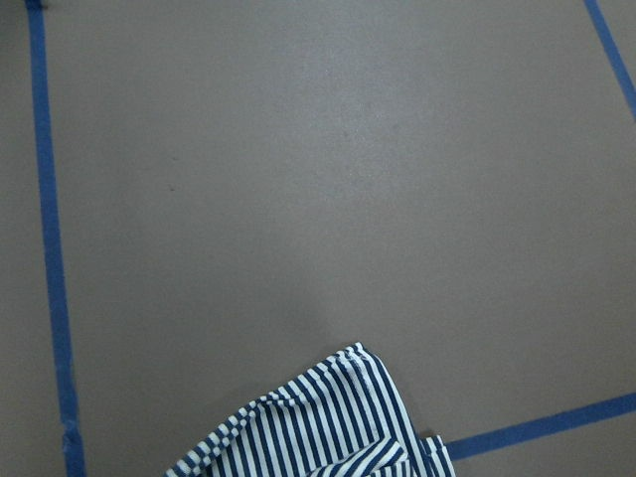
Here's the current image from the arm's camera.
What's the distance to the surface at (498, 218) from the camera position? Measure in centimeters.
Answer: Approx. 29.6 centimeters
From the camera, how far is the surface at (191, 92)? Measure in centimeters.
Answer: Approx. 30.9 centimeters
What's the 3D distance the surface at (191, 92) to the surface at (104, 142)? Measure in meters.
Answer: Approx. 0.065 meters
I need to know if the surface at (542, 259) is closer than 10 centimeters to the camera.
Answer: No
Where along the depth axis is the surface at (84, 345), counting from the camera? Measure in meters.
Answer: Approx. 0.261 meters
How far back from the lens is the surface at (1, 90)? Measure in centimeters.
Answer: Approx. 30.2 centimeters
